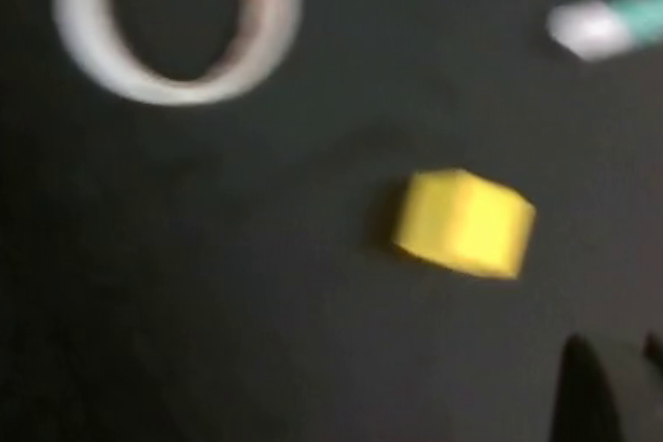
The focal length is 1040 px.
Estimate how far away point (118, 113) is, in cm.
44.3
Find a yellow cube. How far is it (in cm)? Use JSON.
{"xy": [463, 223], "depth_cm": 47.9}
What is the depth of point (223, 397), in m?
0.456
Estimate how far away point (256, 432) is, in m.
0.462
